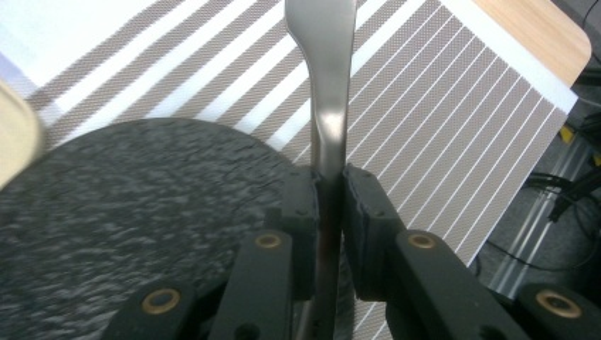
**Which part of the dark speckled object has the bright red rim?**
None; its edge is dark.

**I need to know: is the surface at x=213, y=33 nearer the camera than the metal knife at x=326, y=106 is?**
no

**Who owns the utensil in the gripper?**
The photo can't tell us who owns it.

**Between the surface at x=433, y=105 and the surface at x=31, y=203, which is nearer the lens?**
the surface at x=31, y=203

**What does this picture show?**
A black gripper holds a metal table knife above a striped surface and a dark, rounded, speckled object.

